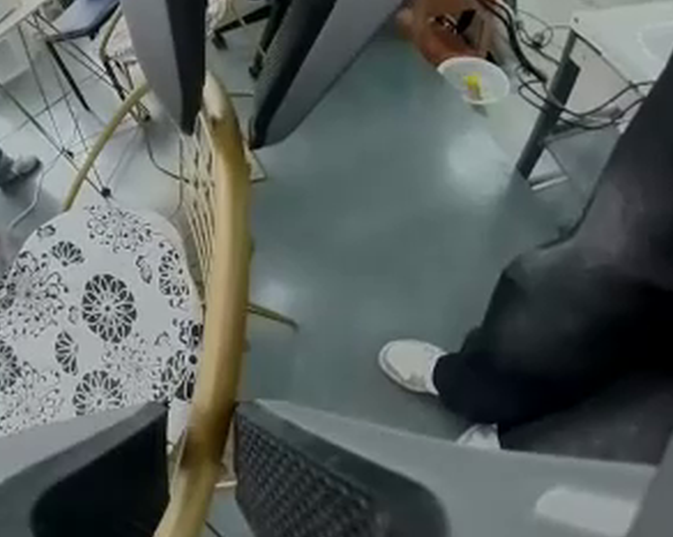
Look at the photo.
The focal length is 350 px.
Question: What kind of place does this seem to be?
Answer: An indoor room, perhaps a lab or workshop

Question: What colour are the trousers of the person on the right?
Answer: The trousers are black.

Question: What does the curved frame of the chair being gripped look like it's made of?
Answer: It looks like bamboo, rattan or metal with a tan, golden finish.

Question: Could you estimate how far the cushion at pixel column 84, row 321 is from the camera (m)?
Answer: From where the picture was taken, the cushion at pixel column 84, row 321 is about 0.382 m away.

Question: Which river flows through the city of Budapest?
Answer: The Danube

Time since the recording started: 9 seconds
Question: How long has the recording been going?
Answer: 9 seconds

